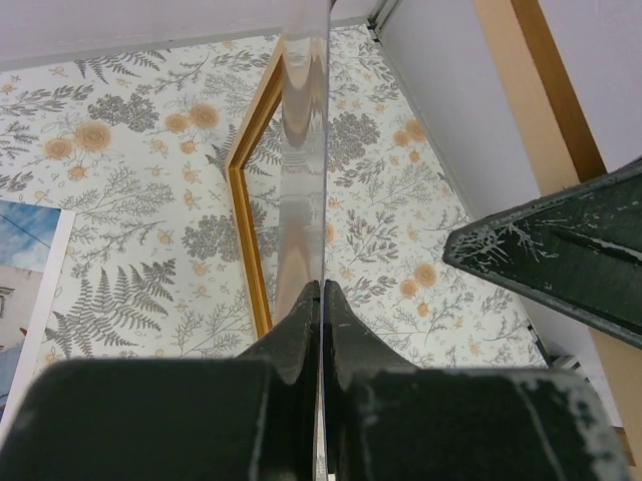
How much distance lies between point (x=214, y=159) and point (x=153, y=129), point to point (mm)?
about 88 mm
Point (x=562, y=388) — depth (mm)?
about 33 mm
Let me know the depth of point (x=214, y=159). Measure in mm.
about 553 mm
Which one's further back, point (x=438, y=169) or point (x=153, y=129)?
point (x=438, y=169)
